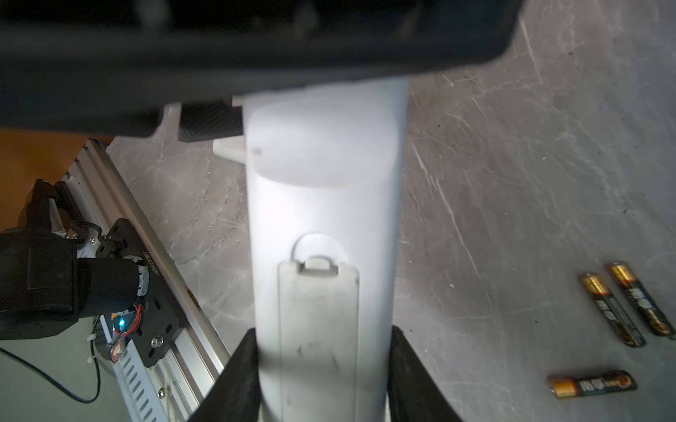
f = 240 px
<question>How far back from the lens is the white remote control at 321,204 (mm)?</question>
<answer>It's about 62 mm away.</answer>
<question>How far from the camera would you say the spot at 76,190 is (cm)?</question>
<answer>It's about 43.1 cm away.</answer>
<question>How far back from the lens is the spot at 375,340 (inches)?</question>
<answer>It's 2.8 in away.</answer>
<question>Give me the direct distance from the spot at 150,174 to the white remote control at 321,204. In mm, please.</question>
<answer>413 mm or so.</answer>
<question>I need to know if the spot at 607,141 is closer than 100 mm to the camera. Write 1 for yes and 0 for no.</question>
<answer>0</answer>
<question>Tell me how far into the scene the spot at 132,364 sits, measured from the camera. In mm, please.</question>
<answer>297 mm, roughly.</answer>
